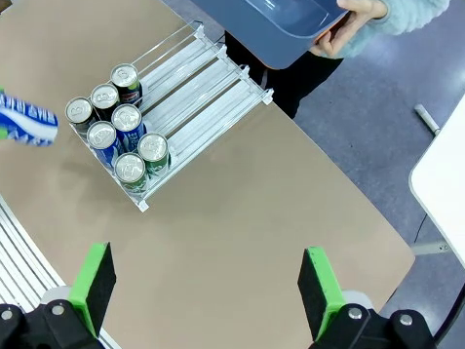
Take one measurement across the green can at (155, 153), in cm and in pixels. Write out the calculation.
Real size ≈ 4.4 cm
Endpoints: (142, 156), (167, 151)
Apparent size = √((167 − 142)² + (156 − 151)²) = 25 px
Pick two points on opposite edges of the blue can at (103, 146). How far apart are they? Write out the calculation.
Real size ≈ 4.6 cm
Endpoints: (95, 152), (117, 137)
Apparent size = √((117 − 95)² + (152 − 137)²) = 27 px
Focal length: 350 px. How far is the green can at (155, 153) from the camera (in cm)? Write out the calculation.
Distance = focal length × real size ÷ apparent size = 350 × 4.4 ÷ 25 = 61.6 cm
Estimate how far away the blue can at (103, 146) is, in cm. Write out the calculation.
Distance = focal length × real size ÷ apparent size = 350 × 4.6 ÷ 27 = 59.6 cm
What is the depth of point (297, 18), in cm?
59.1
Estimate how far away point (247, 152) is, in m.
0.741
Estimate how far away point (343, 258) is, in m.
0.687
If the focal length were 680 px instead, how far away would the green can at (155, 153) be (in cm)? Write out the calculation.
Distance = focal length × real size ÷ apparent size = 680 × 4.4 ÷ 25 = 119.7 cm
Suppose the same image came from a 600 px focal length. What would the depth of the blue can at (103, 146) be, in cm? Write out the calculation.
Distance = focal length × real size ÷ apparent size = 600 × 4.6 ÷ 27 = 102.2 cm
